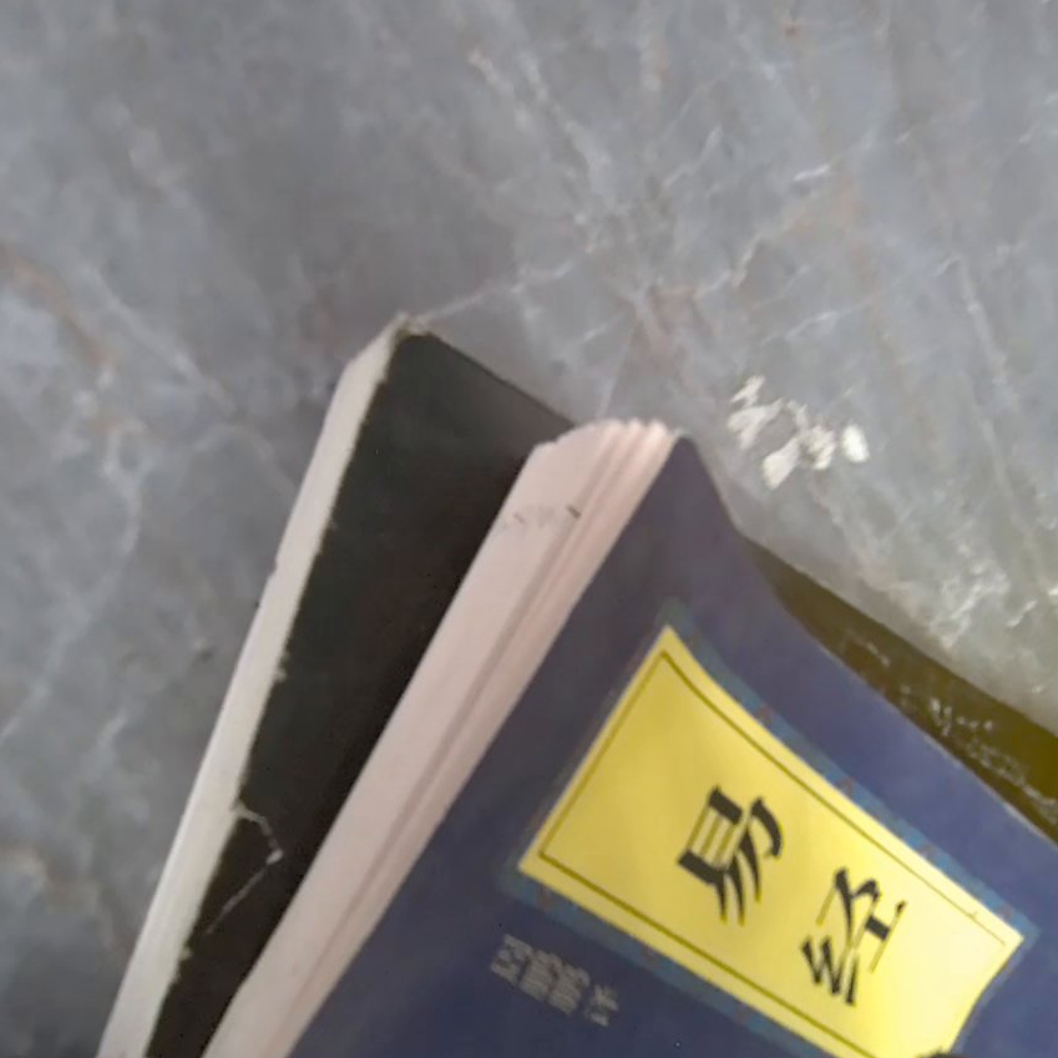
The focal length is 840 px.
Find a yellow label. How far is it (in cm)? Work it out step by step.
Position in the image: (698, 840)
Edges: (715, 986), (840, 791)
Span in the image = sqrt((840 - 715)^2 + (986 - 791)^2) = 232 px
True span: about 2.8 cm
Depth = focal length * true span / span in the image = 840 * 2.8 / 232 = 10.1 cm
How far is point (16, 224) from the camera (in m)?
0.097
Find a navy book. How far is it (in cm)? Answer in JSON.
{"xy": [507, 1027], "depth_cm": 9.0}
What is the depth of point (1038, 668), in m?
0.201
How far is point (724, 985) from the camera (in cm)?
10.3
